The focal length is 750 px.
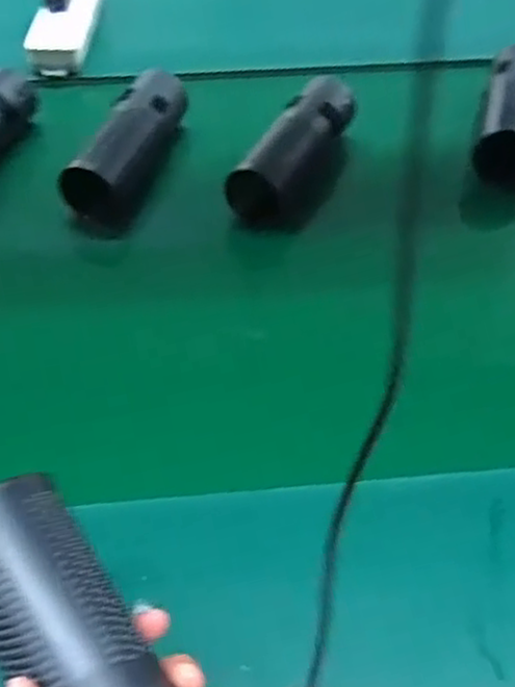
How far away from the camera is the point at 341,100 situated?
2.315ft

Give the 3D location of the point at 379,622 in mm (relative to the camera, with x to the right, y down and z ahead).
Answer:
(67, 155, 411)

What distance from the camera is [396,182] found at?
742 mm

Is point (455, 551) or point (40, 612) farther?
point (455, 551)

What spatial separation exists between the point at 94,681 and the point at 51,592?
36 millimetres

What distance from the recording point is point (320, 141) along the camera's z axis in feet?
2.24

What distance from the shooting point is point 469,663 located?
1.334 feet

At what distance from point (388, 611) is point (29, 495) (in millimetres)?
219

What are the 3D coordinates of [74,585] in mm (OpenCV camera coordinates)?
(-70, 93, 284)

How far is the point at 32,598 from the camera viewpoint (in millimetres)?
276

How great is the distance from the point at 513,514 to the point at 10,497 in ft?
1.01

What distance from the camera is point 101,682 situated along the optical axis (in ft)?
0.87

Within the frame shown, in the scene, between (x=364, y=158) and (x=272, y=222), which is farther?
(x=364, y=158)

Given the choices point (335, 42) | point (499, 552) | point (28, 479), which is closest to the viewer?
point (28, 479)

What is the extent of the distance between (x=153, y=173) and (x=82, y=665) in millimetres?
512

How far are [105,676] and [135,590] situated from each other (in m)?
0.16

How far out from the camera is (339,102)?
703 millimetres

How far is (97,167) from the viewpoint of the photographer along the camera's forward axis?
63.4cm

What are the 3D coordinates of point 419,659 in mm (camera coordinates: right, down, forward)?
(89, 172, 405)

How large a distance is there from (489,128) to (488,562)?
430mm

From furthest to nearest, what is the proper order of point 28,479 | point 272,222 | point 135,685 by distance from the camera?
1. point 272,222
2. point 28,479
3. point 135,685

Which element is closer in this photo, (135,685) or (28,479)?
(135,685)

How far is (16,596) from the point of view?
0.28 m
